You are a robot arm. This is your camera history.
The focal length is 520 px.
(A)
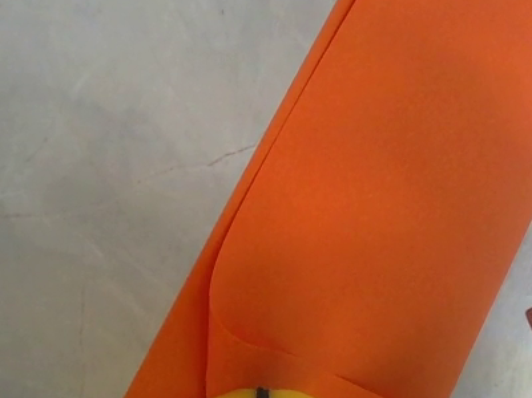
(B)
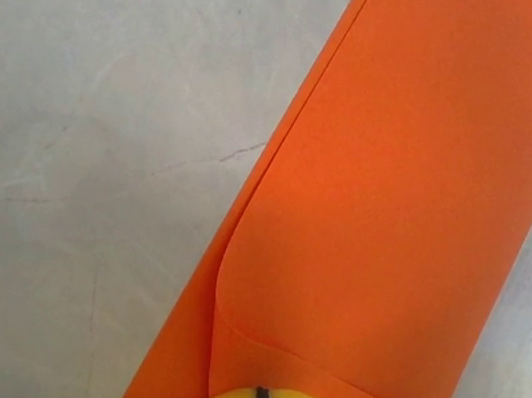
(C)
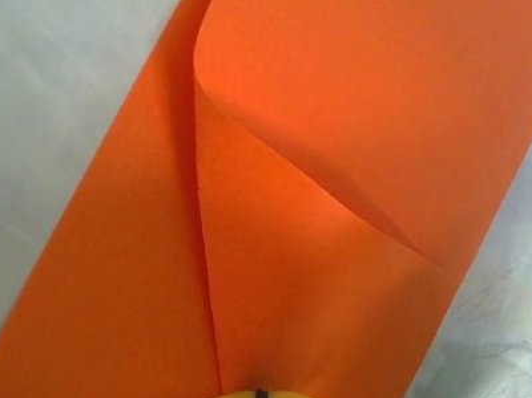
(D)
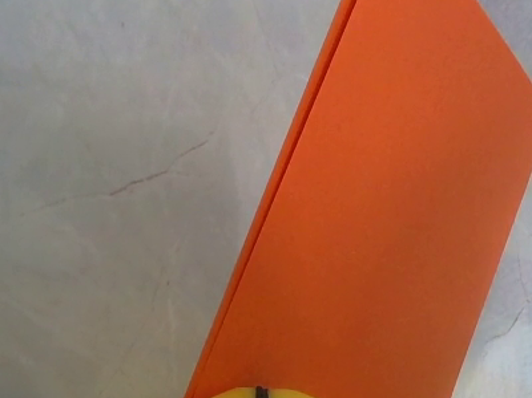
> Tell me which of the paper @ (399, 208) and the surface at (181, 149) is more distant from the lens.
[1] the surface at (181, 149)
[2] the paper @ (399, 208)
2
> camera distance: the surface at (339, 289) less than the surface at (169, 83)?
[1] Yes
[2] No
2
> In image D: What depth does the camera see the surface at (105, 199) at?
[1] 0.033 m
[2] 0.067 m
2
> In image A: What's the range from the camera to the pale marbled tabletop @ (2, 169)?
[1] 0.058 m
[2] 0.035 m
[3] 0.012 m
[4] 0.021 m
1
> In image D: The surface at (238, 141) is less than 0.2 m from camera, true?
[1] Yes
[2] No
1
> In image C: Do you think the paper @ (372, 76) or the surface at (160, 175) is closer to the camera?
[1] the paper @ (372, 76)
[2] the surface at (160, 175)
2
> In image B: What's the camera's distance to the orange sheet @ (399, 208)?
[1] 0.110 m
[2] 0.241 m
1
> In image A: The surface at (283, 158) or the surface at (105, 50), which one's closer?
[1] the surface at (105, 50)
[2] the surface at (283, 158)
1
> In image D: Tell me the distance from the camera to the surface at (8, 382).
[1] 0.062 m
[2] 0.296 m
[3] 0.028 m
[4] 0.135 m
1
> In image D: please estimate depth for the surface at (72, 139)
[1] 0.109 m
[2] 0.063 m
2
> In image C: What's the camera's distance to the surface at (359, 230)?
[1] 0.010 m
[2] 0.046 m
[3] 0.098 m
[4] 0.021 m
3
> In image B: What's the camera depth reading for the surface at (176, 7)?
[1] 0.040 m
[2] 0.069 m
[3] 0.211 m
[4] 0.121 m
2
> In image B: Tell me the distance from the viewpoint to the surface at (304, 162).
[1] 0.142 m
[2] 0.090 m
2
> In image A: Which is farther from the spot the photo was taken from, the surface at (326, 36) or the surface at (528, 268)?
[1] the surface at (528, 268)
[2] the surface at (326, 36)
1
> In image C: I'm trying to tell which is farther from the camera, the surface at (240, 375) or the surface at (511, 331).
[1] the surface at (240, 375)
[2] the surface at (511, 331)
2
